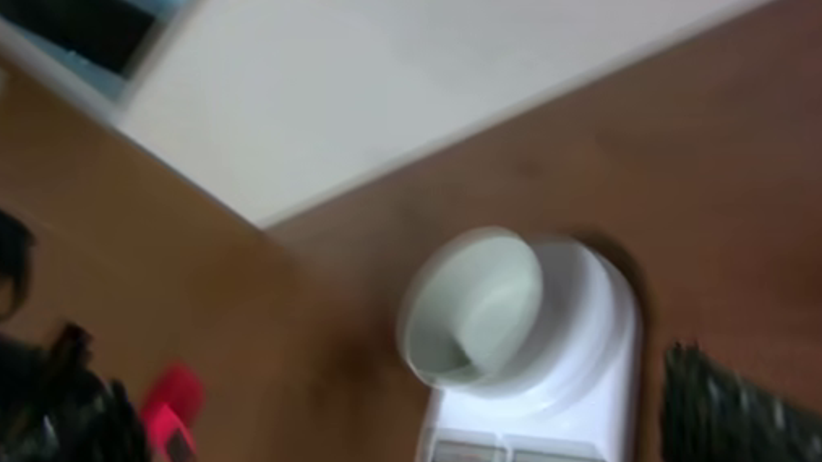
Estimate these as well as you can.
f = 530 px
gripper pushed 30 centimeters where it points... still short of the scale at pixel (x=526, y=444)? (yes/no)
No
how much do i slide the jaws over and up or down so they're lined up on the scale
9.3 centimeters to the right, 20.3 centimeters down
